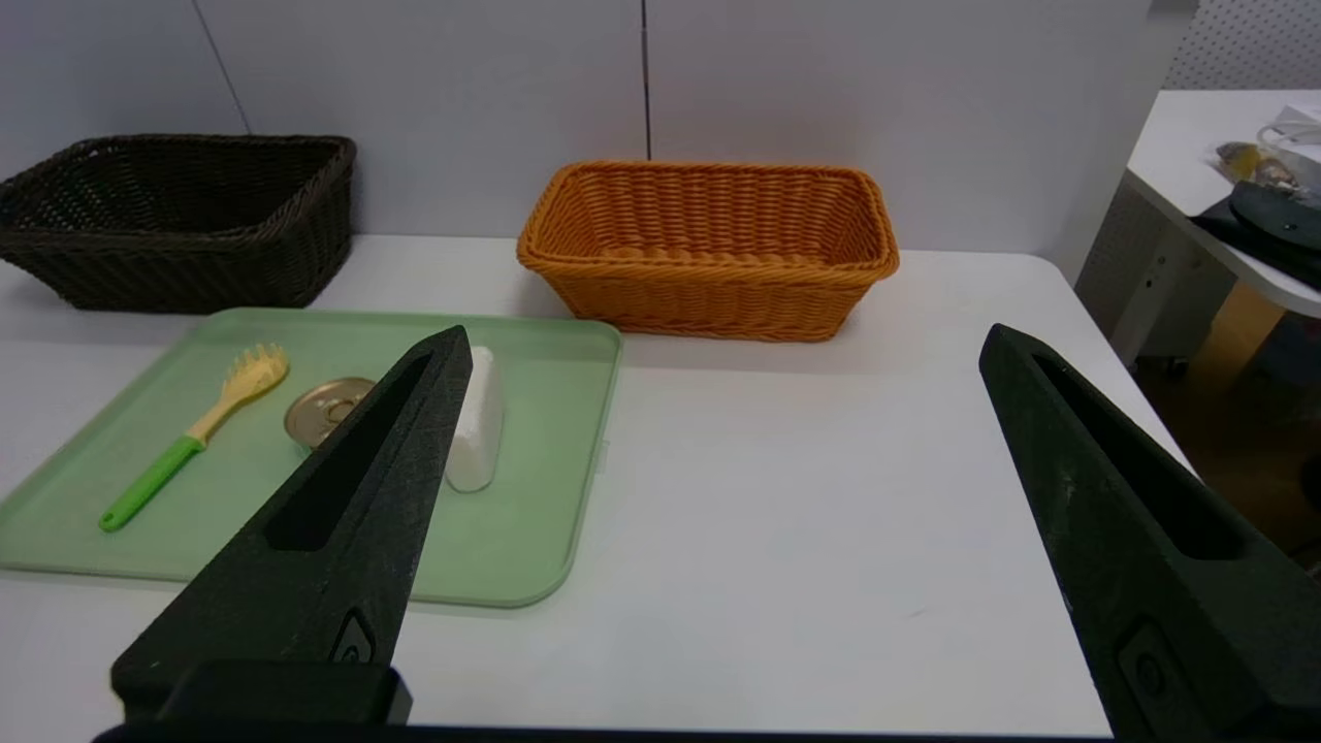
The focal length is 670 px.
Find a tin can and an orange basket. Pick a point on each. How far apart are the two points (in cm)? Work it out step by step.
Tin can: pixel (332, 398), depth: about 46.6 cm
Orange basket: pixel (640, 271), depth: about 49.2 cm
Offset in the image plane: about 23.3 cm
Depth offset = 49.2 - 46.6 = 2.6 cm
Straight-line distance = sqrt(offset in the image plane^2 + depth offset^2) = sqrt(23.3^2 + 2.6^2) = 23.4 cm
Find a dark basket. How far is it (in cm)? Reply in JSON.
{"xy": [167, 240], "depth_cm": 52.1}
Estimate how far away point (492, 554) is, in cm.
40.6
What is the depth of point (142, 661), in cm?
6.1
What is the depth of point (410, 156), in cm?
67.0
